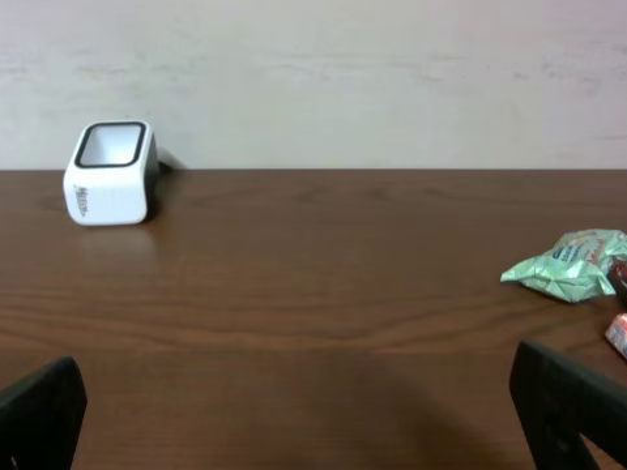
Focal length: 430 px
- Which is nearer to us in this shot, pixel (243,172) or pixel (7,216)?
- Pixel (7,216)
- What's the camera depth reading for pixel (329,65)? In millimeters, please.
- About 519 millimeters
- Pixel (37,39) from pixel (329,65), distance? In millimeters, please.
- About 360 millimeters
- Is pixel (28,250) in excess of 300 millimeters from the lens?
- Yes
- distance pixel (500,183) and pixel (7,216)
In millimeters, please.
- About 633 millimeters
